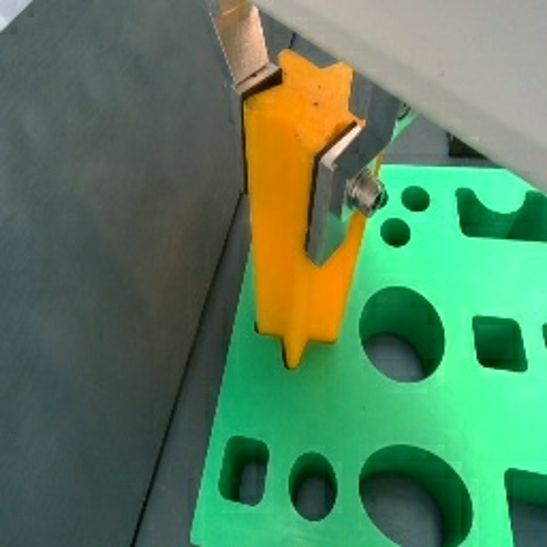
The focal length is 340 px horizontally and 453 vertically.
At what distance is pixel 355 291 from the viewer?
0.756 ft

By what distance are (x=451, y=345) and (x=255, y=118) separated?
160 mm

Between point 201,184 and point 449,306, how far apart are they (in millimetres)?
224

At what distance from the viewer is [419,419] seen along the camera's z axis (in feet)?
0.611

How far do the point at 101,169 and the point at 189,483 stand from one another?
0.622 feet

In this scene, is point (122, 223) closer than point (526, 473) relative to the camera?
No

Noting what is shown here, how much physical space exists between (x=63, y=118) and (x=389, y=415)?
0.903 feet

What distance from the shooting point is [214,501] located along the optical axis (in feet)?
0.603

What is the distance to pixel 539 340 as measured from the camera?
0.196 m

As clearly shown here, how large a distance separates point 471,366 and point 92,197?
0.271 m

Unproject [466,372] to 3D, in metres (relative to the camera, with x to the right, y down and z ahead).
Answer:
(0.117, 0.043, 0.194)

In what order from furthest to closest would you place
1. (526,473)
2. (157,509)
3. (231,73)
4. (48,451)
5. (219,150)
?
(219,150), (157,509), (48,451), (526,473), (231,73)

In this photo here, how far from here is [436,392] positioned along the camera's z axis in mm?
192

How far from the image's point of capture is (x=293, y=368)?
0.693 ft

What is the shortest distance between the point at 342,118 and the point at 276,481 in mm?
144

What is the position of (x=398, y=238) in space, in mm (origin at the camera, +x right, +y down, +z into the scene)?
(103, -22, 261)

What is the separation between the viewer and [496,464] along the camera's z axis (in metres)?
0.172

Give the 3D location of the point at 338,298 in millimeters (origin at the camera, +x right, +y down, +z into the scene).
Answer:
(37, 9, 174)

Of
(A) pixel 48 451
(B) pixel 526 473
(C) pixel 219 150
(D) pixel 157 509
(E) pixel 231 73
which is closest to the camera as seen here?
(E) pixel 231 73

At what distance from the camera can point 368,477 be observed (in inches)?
8.17

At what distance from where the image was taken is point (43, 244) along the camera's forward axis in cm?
22.3

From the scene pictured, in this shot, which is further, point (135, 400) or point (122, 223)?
point (122, 223)
